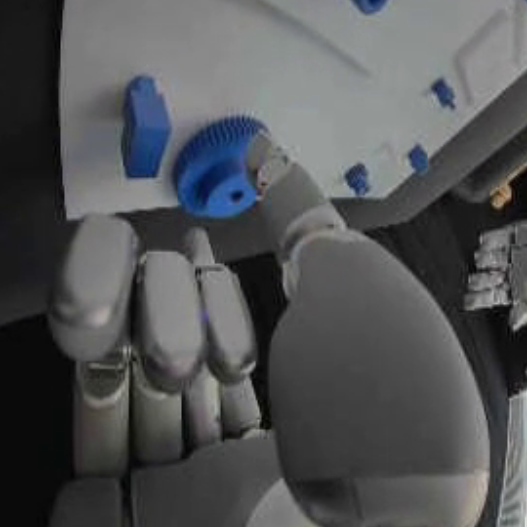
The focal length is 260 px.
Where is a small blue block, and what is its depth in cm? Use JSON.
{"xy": [147, 129], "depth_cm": 7.4}
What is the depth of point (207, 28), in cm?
7.8
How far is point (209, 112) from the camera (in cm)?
11.4
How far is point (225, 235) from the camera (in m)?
0.247
